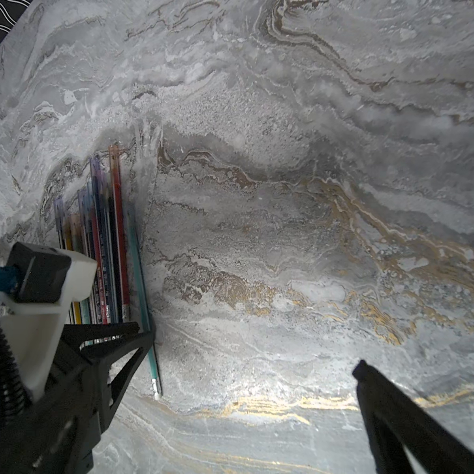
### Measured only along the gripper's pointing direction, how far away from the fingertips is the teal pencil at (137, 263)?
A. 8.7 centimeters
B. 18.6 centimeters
B

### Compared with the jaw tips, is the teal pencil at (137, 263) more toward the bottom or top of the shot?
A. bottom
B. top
B

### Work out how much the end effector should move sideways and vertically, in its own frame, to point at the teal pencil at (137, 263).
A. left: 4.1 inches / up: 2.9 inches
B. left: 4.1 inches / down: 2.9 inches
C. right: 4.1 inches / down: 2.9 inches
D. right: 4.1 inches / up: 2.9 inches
B

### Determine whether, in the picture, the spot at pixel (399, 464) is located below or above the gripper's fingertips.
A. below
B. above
A

